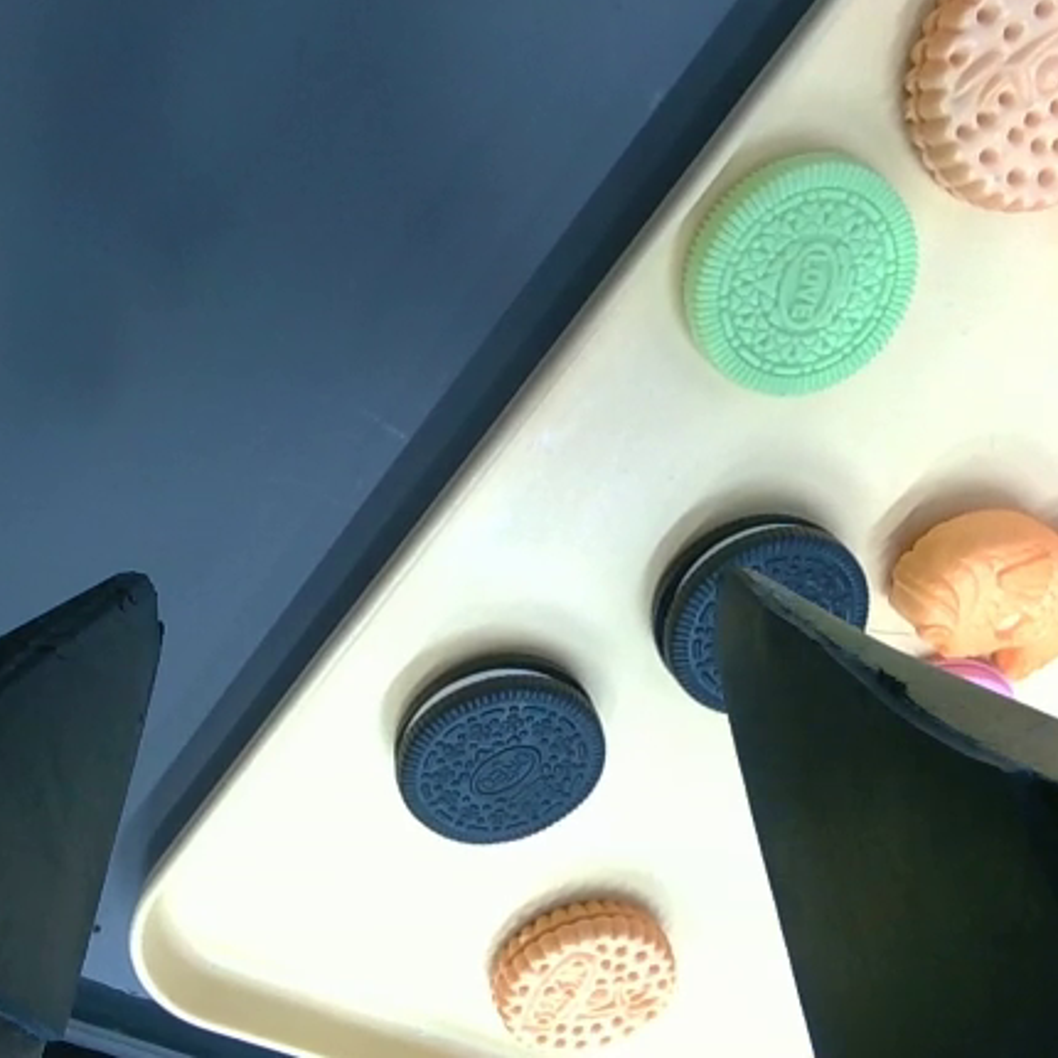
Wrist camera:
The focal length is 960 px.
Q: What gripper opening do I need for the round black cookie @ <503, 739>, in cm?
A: Probably around 4.5 centimeters.
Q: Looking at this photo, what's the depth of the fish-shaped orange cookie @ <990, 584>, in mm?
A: 200 millimeters from the camera.
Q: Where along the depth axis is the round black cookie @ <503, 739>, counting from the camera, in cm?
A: Close to 20.3 centimeters.
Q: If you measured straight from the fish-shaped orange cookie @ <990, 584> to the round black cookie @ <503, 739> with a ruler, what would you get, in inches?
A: My estimate is 4.2 inches.
